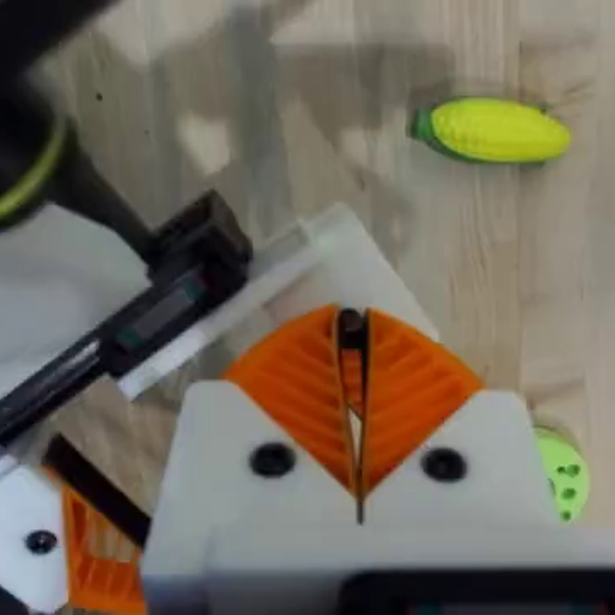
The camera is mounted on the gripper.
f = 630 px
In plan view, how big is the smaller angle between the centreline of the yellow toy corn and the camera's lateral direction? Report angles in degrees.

0

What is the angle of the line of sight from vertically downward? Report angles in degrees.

20

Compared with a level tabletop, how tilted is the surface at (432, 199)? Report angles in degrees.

0

